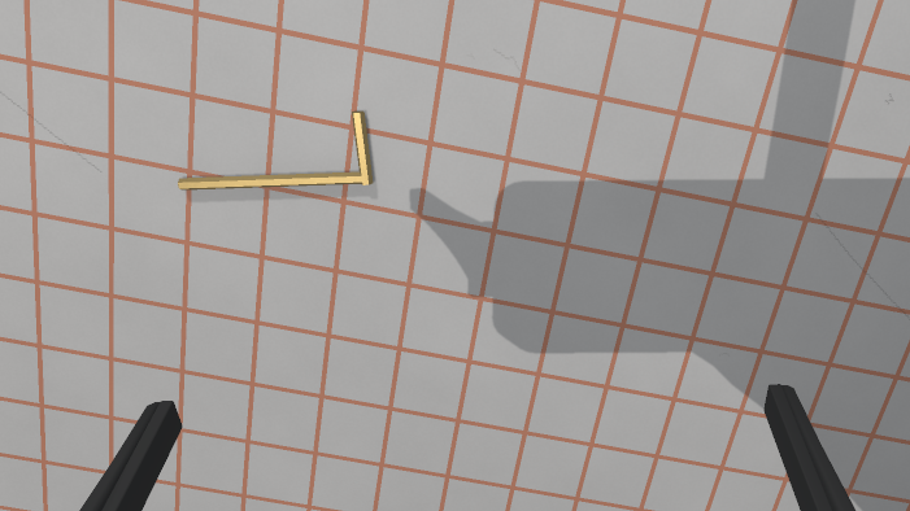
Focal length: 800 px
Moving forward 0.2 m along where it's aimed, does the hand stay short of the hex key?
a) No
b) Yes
a)
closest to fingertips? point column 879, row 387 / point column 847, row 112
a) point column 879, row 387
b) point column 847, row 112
b)
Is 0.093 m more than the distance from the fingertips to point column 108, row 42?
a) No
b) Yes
a)
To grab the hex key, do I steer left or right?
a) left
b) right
a)
